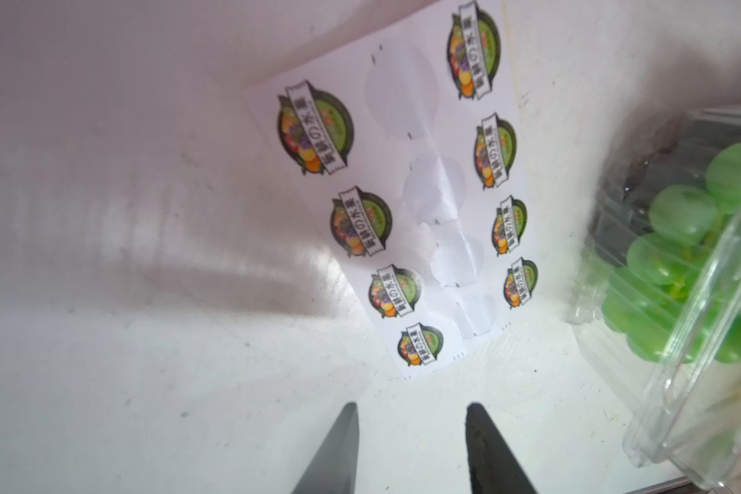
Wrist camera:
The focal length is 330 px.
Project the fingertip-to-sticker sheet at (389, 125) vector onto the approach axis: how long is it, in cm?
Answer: 3.4
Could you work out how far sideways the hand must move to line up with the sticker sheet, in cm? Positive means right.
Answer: -0.7
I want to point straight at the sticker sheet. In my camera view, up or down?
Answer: up
